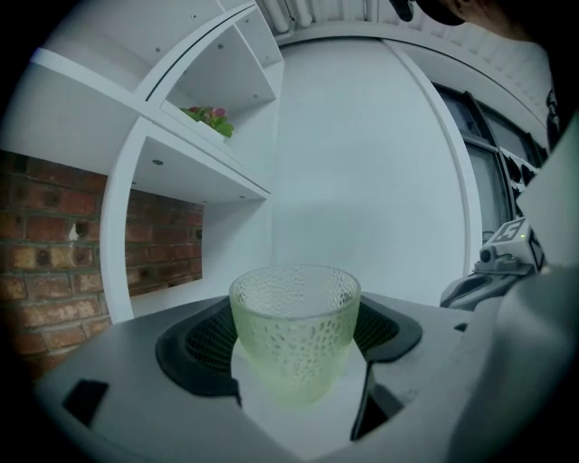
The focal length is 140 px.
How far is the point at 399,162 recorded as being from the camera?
384 millimetres

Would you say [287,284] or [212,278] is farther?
[212,278]

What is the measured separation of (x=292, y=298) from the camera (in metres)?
0.126

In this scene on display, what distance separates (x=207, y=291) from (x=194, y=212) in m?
0.298

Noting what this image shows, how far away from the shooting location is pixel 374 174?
0.408 meters

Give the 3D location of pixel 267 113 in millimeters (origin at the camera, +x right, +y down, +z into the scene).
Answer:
(-70, -346, 328)

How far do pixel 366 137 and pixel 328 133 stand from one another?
147mm

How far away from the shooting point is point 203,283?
0.334m

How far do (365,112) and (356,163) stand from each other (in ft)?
0.869

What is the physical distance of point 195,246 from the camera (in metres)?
0.438

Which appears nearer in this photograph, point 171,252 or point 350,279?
point 350,279

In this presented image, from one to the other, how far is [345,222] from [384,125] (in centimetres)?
43.9

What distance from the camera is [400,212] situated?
38.0cm

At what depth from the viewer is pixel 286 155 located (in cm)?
49.9

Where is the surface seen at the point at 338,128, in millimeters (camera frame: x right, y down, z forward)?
(187, -398, 446)

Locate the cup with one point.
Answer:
(295, 331)

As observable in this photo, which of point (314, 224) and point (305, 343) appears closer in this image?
point (305, 343)

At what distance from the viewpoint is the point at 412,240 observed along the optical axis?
36.4cm
